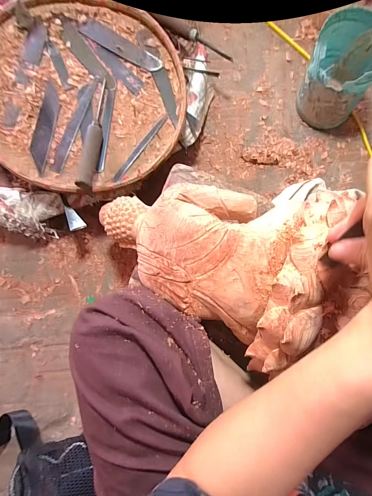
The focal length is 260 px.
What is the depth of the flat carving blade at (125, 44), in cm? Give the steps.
Edges: (82, 22), (159, 70)
True size ≈ 13.7 cm
Apparent size = √((159 − 82)² + (70 − 22)²) = 91 px
Distance = focal length × true size / apparent size = 260 × 13.7 / 91 = 39.1 cm
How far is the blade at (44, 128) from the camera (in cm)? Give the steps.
Edges: (54, 84), (34, 164)
True size ≈ 11.9 cm
Apparent size = √((54 − 34)² + (164 − 84)²) = 82 px
Distance = focal length × true size / apparent size = 260 × 11.9 / 82 = 37.7 cm
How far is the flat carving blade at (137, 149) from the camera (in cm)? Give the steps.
Edges: (166, 115), (113, 182)
True size ≈ 12.8 cm
Apparent size = √((166 − 113)² + (182 − 115)²) = 85 px
Distance = focal length × true size / apparent size = 260 × 12.8 / 85 = 39.2 cm
